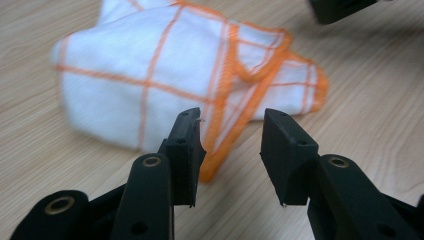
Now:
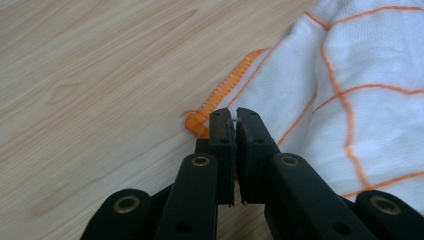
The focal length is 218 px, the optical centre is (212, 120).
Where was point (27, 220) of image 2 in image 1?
out of view
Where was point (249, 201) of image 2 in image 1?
on the gripper
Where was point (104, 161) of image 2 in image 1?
[42, 85]
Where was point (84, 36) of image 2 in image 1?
[34, 20]
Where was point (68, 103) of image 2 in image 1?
[18, 57]
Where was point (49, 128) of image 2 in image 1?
[2, 71]
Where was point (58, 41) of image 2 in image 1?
[13, 24]
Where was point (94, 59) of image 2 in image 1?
[41, 33]
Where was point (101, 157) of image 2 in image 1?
[40, 84]
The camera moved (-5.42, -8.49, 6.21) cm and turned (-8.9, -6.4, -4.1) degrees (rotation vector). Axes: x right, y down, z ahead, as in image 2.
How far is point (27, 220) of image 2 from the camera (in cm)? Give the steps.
Same point in image 1: out of view, so can't triangulate
Depth ≈ 10.6 cm
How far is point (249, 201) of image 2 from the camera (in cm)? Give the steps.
Same point in image 1: it moves with the camera, so can't triangulate
Depth ≈ 8.2 cm
